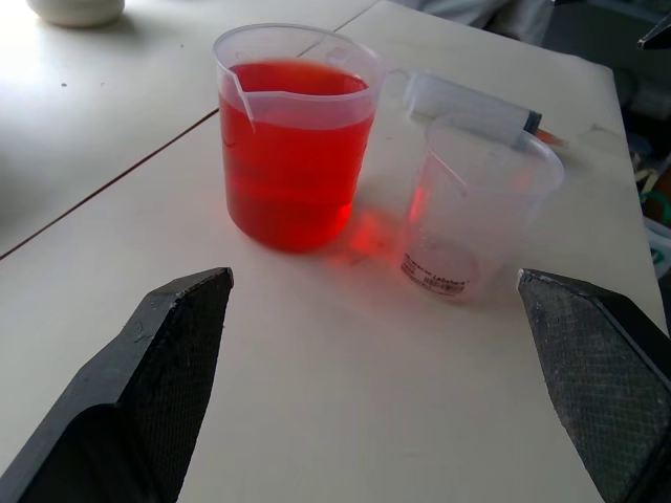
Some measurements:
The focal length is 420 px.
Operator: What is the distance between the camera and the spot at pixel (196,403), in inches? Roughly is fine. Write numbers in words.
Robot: Three inches.
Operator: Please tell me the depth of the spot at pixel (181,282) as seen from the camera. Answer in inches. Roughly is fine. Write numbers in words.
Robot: Three inches.
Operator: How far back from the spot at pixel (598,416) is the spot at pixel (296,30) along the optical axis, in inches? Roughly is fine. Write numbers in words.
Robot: Seven inches.
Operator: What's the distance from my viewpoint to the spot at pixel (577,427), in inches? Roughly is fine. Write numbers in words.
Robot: Three inches.
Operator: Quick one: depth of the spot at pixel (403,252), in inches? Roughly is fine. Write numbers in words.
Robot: Ten inches.
